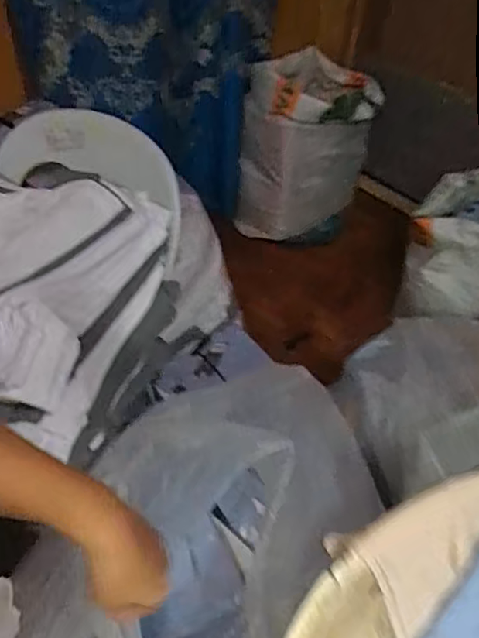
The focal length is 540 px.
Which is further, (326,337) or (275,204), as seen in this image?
(275,204)

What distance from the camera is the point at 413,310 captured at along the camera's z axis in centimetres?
147.5

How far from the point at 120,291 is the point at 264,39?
137.1cm

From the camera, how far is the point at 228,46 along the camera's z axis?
1.721 meters

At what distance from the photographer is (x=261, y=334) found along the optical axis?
5.436 feet

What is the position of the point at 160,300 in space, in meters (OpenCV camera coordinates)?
(-0.124, -0.029, 0.853)

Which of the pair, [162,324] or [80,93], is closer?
[162,324]

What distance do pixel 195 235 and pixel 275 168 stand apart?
0.572 metres

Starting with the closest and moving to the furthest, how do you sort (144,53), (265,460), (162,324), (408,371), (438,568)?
(438,568)
(265,460)
(162,324)
(408,371)
(144,53)

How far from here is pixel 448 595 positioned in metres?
0.476

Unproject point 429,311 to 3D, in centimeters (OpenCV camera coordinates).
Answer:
(51.3, -2.0, 147.0)

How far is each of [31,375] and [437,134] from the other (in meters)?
1.686

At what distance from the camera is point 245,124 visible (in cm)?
172.3

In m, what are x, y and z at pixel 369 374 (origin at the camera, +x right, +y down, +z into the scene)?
(0.250, 0.106, 1.049)

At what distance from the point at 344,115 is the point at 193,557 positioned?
131.6cm

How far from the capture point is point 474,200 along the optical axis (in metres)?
1.602

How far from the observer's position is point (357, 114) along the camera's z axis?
1.606 meters

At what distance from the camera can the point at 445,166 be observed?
6.200 ft

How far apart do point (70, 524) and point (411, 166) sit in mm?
1873

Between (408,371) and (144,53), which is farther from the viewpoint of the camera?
(144,53)

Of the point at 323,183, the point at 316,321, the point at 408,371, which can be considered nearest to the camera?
the point at 408,371

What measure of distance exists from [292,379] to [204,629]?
356mm

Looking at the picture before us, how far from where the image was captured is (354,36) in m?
1.997
